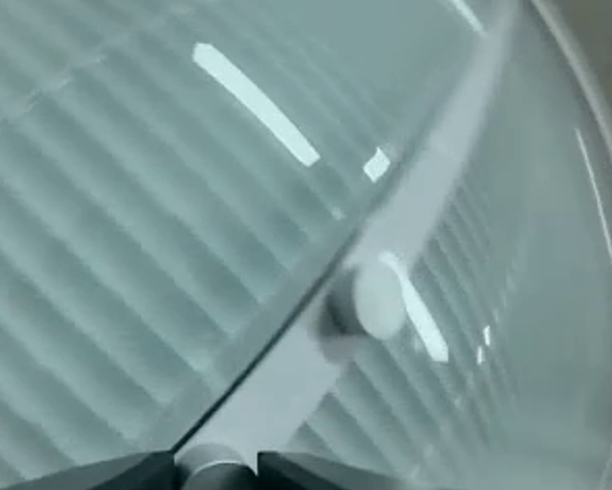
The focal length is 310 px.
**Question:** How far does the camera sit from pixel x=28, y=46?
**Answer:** 9.8 cm

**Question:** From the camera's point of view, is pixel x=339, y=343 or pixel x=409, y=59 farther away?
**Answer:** Pixel x=409, y=59

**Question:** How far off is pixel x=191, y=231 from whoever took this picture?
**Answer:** 12.3 cm

